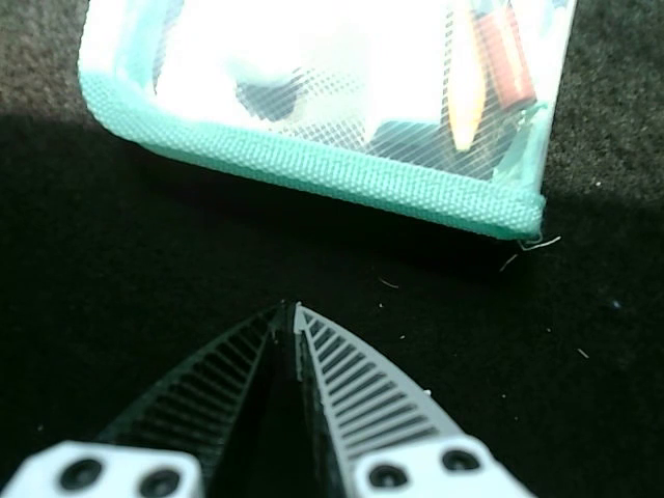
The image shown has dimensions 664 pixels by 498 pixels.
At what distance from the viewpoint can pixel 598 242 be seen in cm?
14.2

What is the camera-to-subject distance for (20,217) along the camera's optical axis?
14.2 cm

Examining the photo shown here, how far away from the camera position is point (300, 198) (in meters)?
0.143

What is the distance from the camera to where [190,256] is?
14.1 cm

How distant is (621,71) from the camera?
0.146 metres

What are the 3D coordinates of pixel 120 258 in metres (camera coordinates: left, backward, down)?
(0.064, -0.141, 0.002)

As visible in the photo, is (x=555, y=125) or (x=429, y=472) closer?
(x=429, y=472)

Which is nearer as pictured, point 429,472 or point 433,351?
point 429,472

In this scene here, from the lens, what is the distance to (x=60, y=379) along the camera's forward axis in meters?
0.138

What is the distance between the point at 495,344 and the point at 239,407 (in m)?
0.080

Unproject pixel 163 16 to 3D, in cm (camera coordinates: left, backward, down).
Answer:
(5.1, -14.3, -7.1)

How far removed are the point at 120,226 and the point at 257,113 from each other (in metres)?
0.054

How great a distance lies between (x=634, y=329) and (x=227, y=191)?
12.9 centimetres

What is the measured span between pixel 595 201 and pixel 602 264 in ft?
0.062

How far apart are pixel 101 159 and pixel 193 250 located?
4.0 centimetres

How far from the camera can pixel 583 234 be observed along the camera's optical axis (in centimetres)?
14.2

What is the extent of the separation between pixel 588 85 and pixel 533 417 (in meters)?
0.103

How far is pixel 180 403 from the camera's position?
0.306ft

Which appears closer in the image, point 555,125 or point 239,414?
point 239,414

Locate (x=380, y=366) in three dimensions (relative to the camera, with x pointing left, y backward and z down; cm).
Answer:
(-1.1, -10.5, 2.6)

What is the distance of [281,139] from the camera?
129mm
